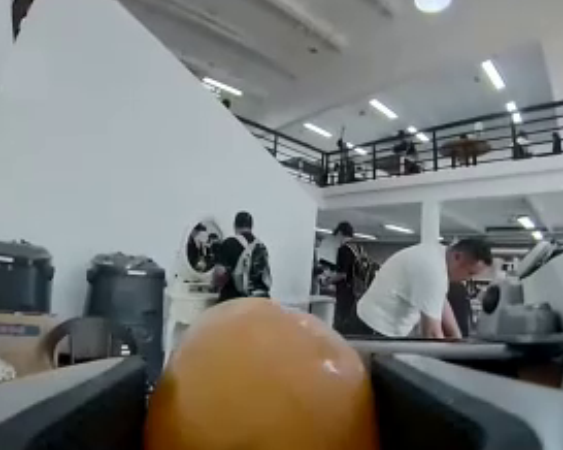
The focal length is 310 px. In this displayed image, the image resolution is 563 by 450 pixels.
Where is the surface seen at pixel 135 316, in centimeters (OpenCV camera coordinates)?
(-100.4, 64.8, 198.0)

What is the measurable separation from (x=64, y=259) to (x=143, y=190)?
0.943 m

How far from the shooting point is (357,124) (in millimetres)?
8840

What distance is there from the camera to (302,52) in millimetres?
6873

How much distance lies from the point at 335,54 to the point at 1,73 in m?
6.784

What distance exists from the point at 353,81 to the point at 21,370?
7369mm

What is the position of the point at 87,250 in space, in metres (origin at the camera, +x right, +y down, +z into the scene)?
(-1.668, 0.238, 2.396)

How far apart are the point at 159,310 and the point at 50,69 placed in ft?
7.628

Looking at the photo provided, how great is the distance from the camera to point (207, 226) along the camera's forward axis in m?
3.214

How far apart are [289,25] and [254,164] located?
14.007 ft

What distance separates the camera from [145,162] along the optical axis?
109.03 inches

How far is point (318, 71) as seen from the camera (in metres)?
7.205

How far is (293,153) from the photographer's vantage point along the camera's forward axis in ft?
22.135

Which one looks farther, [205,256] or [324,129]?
[324,129]

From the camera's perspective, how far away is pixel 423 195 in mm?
5007

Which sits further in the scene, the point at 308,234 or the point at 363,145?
the point at 363,145

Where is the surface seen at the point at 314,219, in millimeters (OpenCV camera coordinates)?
(471, -72, 4425)

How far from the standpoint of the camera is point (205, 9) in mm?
5512

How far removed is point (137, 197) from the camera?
2713 millimetres

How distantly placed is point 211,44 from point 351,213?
5.054 m

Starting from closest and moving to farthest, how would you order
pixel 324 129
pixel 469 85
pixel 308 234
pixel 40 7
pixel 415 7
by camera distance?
1. pixel 40 7
2. pixel 308 234
3. pixel 415 7
4. pixel 469 85
5. pixel 324 129

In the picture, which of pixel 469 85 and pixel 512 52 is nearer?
pixel 512 52

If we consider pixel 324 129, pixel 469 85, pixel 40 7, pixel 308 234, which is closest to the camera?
pixel 40 7
